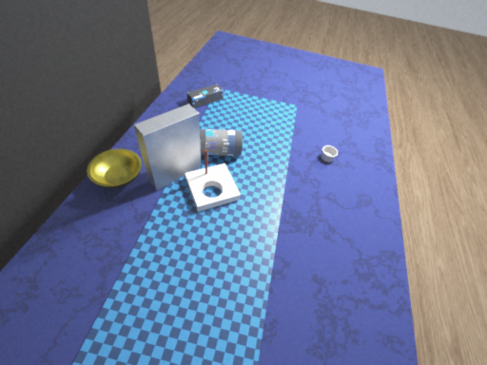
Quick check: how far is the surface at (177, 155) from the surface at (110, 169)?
147 mm.

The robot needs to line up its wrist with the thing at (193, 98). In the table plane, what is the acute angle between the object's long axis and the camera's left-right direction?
35°.

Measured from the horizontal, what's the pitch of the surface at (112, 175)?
0°.

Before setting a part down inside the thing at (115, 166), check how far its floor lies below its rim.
22 mm.

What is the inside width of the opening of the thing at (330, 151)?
31 mm.

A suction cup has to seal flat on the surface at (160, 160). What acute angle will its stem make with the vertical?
90°.

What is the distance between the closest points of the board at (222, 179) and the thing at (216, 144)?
25 mm.

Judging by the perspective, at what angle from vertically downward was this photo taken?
39°.

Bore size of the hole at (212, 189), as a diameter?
41 mm.

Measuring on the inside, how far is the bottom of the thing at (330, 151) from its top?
15 mm.

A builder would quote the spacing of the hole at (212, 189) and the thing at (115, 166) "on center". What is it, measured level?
183 mm.

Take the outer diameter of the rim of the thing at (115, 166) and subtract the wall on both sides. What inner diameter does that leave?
83 mm.

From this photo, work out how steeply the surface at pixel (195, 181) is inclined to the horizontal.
0°.

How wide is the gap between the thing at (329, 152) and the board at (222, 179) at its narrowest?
218 mm.

